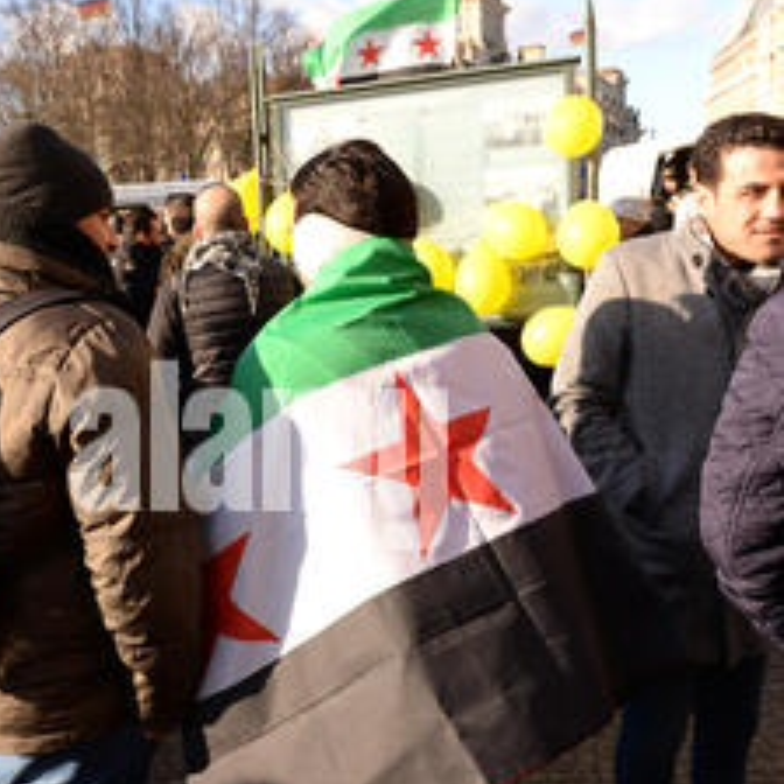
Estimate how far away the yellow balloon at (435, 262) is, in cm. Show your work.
Edge pixels: (421, 238), (454, 291)
Actual size ≈ 37.2 cm
Size in the image = sqrt((454 - 421)^2 + (291 - 238)^2) = 62 px
Focal length ≈ 1070 px
Depth = focal length * actual size / size in the image = 1070 * 37.2 / 62 = 642.0 cm
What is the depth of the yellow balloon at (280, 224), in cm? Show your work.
Edge pixels: (285, 191), (278, 253)
Actual size ≈ 38.3 cm
Size in the image = sqrt((285 - 278)^2 + (253 - 191)^2) = 62 px
Depth = focal length * actual size / size in the image = 1070 * 38.3 / 62 = 661.0 cm
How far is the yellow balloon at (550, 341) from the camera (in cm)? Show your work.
Edge pixels: (560, 304), (536, 367)
Actual size ≈ 35.3 cm
Size in the image = sqrt((560 - 536)^2 + (367 - 304)^2) = 67 px
Depth = focal length * actual size / size in the image = 1070 * 35.3 / 67 = 563.7 cm
